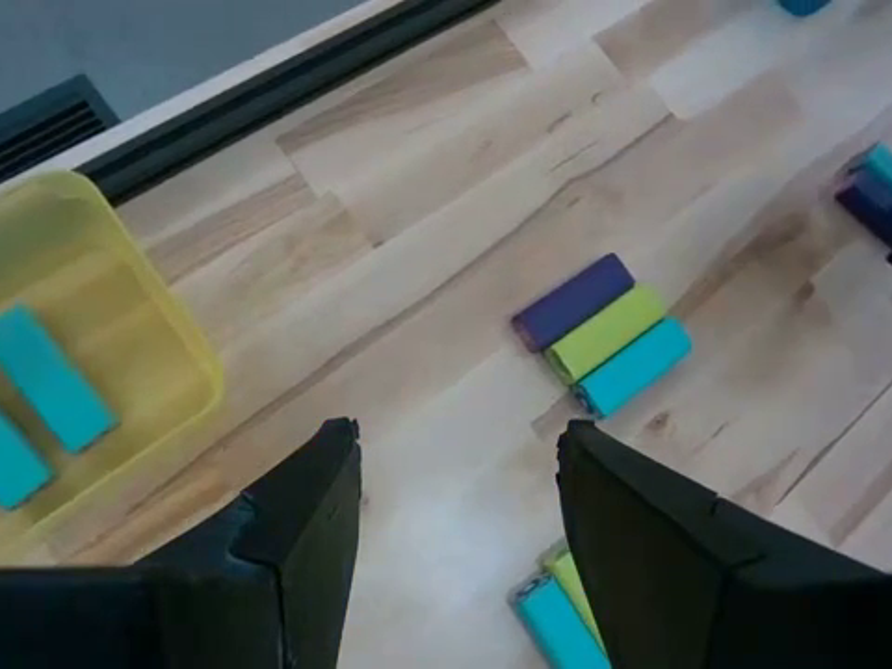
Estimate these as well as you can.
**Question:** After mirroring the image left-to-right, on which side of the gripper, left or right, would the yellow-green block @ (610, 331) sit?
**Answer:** left

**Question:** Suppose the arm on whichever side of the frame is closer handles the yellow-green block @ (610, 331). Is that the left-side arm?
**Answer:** no

